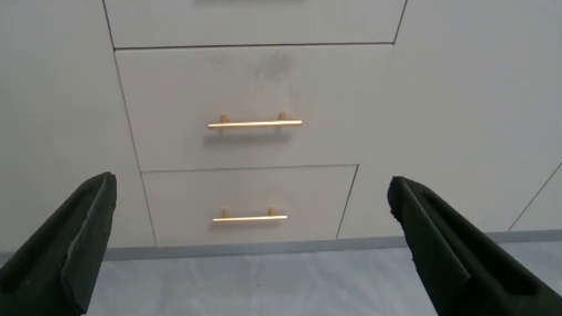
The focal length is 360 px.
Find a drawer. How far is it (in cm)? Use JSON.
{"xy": [302, 191], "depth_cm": 73.0}
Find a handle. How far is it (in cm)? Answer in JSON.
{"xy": [282, 122], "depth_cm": 59.0}
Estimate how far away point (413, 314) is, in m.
0.801
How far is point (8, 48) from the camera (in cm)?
48.8
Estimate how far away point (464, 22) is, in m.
0.501
